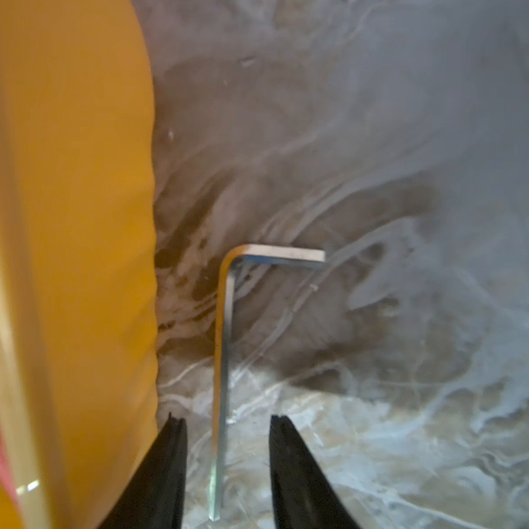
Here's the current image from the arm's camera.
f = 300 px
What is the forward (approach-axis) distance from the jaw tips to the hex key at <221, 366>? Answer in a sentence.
Depth-wise, along the approach, the hex key at <221, 366> lies in front of the fingers by 22 millimetres.

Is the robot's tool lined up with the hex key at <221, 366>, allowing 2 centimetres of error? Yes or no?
Yes

